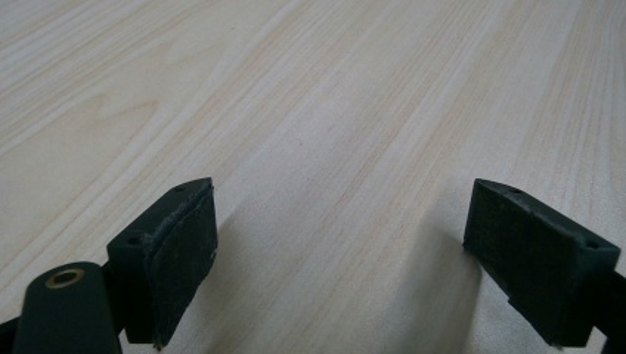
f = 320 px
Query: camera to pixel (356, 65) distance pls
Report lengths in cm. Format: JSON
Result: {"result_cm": 14.3}
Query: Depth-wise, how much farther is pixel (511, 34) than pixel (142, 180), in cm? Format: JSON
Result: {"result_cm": 3.7}
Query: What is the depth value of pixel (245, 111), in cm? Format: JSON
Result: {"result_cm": 13.1}
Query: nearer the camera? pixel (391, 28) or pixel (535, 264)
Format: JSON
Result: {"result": "pixel (535, 264)"}
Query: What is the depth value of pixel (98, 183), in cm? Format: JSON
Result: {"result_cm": 11.5}
